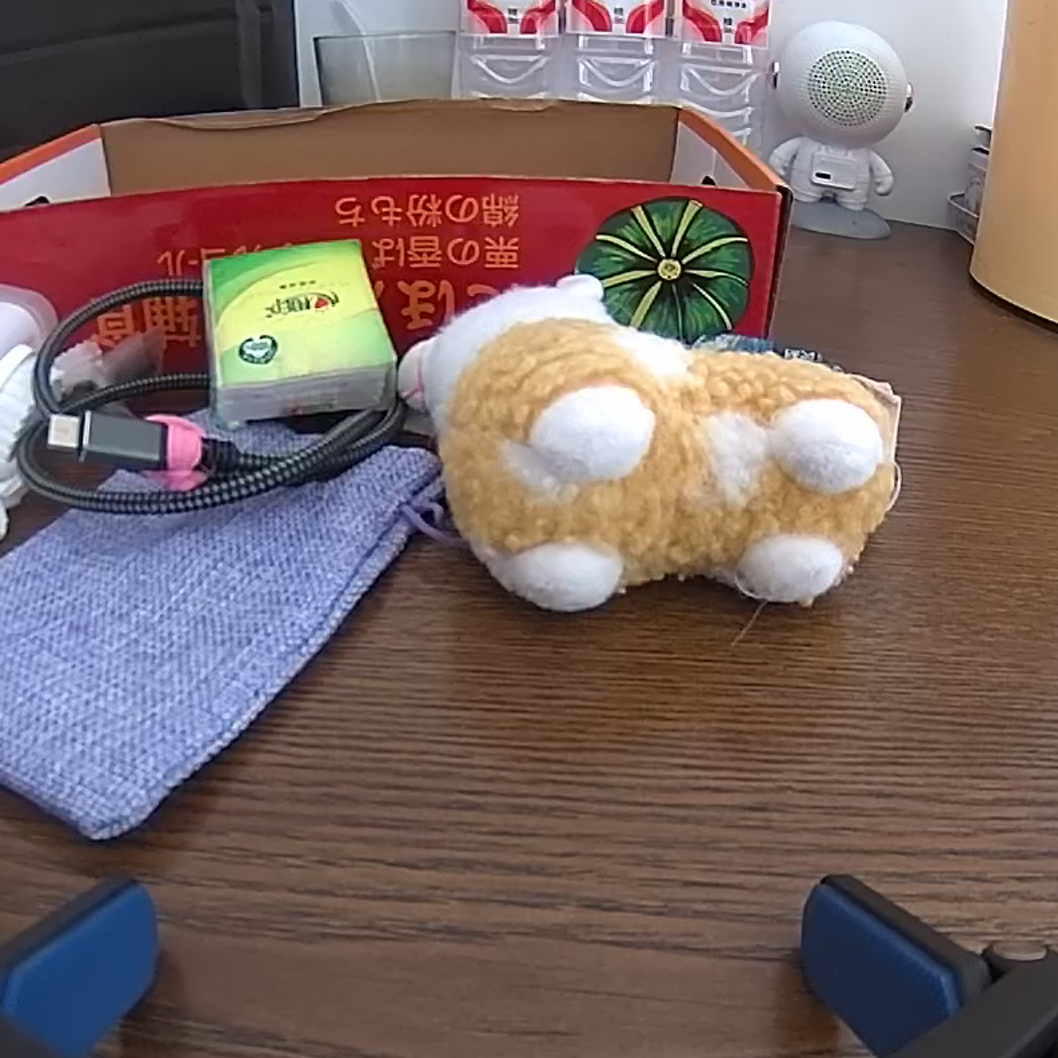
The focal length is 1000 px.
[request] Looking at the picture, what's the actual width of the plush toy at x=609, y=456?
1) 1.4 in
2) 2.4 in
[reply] 2)
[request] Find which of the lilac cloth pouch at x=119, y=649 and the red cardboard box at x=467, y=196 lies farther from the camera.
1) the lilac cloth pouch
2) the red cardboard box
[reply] 2)
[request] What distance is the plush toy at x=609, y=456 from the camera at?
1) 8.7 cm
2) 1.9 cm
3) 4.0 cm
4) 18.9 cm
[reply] 4)
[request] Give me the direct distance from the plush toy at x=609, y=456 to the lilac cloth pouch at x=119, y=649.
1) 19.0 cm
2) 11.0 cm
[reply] 2)
